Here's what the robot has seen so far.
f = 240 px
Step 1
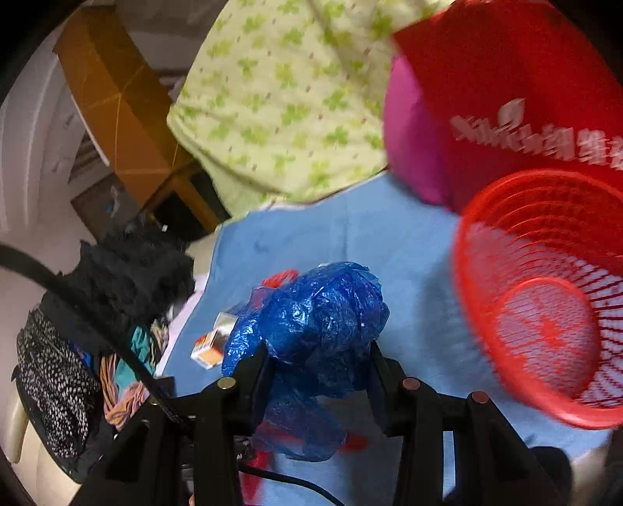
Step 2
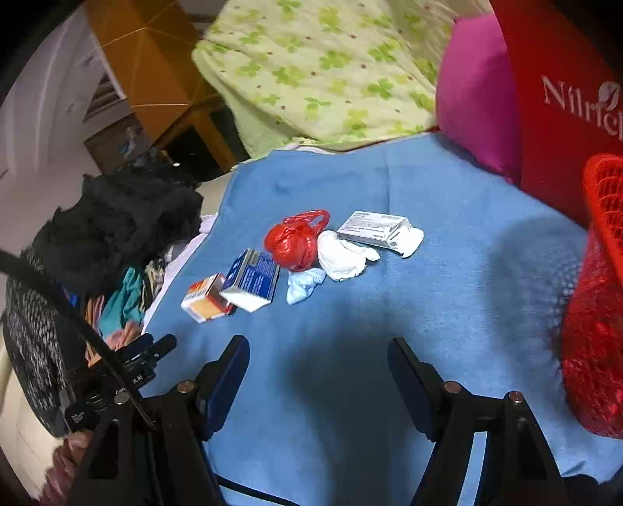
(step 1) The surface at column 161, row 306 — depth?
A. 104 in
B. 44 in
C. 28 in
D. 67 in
C
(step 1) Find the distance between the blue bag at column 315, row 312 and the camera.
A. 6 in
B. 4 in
B
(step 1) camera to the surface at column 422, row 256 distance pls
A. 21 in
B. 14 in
B
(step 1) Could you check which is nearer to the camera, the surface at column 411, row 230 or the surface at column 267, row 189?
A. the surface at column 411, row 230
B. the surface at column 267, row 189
A
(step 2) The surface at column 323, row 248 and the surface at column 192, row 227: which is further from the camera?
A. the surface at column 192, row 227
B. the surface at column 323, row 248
A
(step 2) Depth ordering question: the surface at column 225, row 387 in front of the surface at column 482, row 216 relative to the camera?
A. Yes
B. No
A
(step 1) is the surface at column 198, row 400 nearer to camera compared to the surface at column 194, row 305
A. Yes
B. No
A
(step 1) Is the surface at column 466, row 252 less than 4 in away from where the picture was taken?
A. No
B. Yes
A
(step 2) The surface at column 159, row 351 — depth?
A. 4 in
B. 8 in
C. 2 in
B
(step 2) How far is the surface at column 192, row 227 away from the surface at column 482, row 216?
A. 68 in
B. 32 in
B
